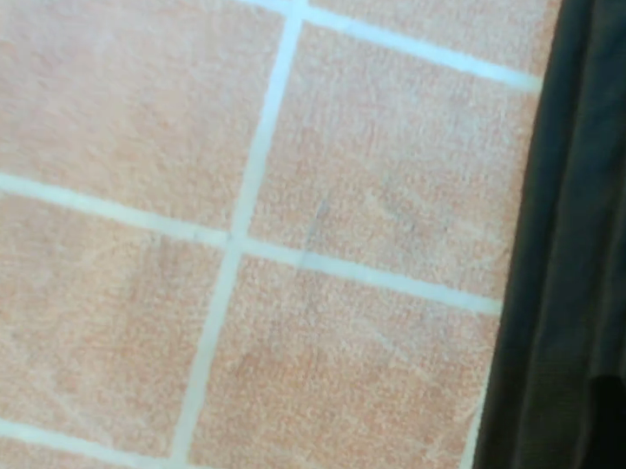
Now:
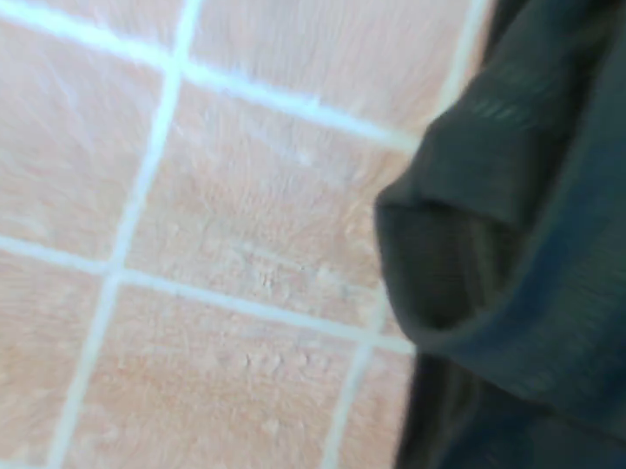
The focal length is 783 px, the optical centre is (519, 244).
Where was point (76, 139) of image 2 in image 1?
out of view
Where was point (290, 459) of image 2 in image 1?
out of view
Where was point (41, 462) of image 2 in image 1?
out of view
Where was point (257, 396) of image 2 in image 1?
out of view
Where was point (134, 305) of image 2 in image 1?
out of view
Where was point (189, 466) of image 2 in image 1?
out of view
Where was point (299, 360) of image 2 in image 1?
out of view
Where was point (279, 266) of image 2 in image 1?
out of view
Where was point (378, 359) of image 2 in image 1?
out of view
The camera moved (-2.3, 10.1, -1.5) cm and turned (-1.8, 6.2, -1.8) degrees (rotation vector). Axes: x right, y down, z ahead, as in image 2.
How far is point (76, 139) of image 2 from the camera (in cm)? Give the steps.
Same point in image 1: out of view, so can't triangulate
Estimated depth ~ 14.0 cm
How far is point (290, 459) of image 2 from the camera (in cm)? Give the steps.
Same point in image 1: out of view, so can't triangulate
Estimated depth ~ 16.1 cm
